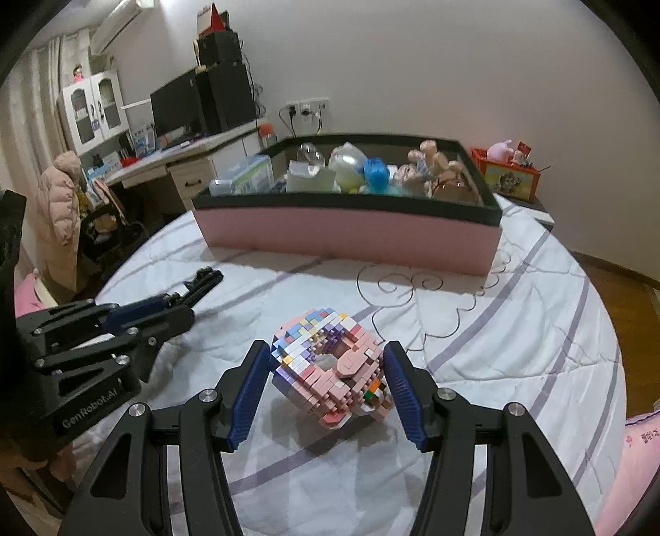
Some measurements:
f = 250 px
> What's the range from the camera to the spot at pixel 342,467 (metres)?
roughly 0.097 m
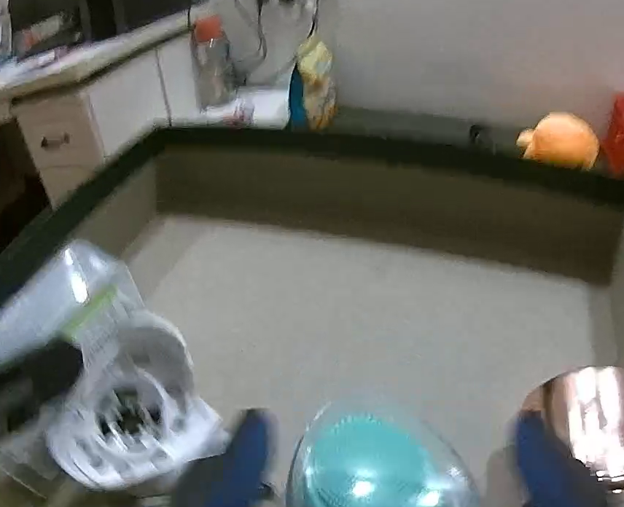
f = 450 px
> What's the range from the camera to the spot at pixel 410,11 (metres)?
roughly 0.989 m
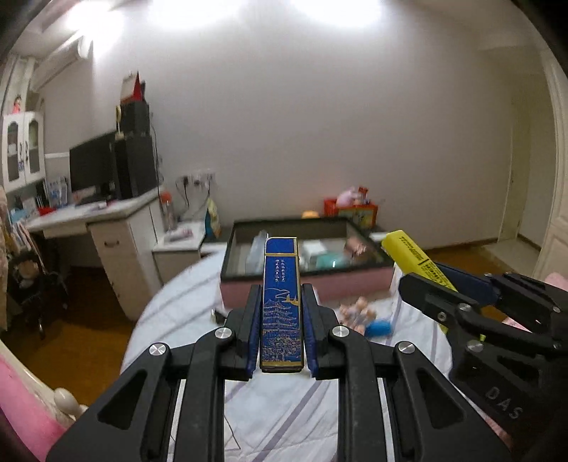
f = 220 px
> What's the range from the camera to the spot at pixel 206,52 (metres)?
roughly 1.015 m
